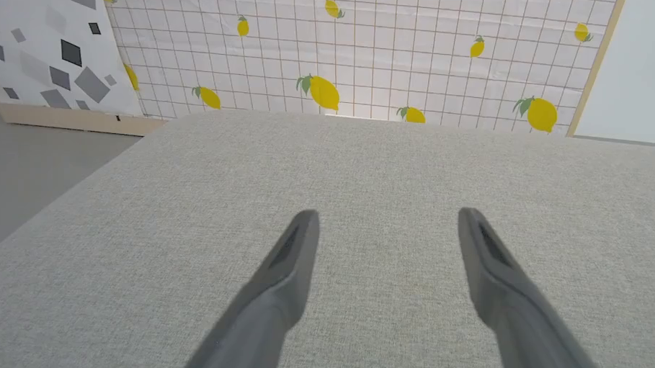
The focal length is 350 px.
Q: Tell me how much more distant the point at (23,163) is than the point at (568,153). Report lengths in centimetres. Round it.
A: roughly 77 cm
